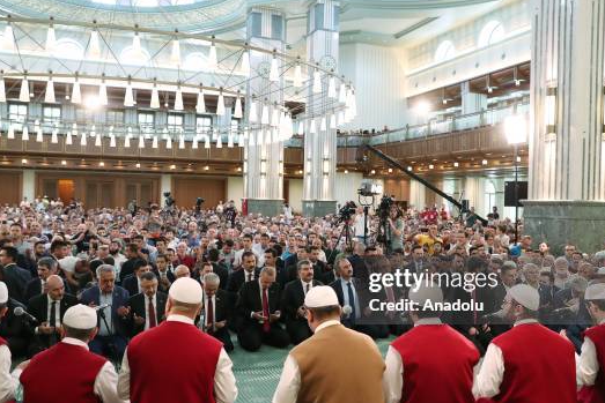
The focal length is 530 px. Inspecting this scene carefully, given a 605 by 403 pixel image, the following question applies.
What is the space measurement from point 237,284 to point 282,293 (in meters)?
0.82

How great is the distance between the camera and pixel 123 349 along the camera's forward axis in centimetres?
574

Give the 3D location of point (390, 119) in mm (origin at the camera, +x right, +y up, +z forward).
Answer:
(4877, 4557, 29838)

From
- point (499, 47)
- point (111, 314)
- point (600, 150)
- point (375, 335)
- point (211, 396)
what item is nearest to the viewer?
point (211, 396)

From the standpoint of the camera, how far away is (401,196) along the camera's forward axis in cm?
2961

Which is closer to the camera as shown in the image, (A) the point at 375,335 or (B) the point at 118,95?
(A) the point at 375,335

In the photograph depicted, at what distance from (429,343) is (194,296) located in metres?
1.37

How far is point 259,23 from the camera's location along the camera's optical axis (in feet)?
72.1

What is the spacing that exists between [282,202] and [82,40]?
15.0 meters

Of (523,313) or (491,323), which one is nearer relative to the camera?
(523,313)

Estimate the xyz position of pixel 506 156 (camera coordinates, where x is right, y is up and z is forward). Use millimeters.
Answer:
(7514, 1662, 19898)

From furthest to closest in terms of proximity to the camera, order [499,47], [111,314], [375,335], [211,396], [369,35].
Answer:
1. [369,35]
2. [499,47]
3. [375,335]
4. [111,314]
5. [211,396]

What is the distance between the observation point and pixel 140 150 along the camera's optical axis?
2753cm

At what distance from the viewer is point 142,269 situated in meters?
6.25

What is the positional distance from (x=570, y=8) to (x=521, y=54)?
13041 mm

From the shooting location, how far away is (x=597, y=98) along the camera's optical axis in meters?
10.2

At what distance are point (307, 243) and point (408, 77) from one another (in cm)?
2230

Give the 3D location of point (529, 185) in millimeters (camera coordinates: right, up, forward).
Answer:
(4692, 333, 11155)

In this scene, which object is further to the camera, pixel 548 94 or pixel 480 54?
pixel 480 54

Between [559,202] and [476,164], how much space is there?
1214 cm

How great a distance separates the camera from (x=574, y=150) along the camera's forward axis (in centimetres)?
1024

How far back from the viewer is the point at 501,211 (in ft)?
86.4

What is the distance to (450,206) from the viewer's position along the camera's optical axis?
2708 centimetres
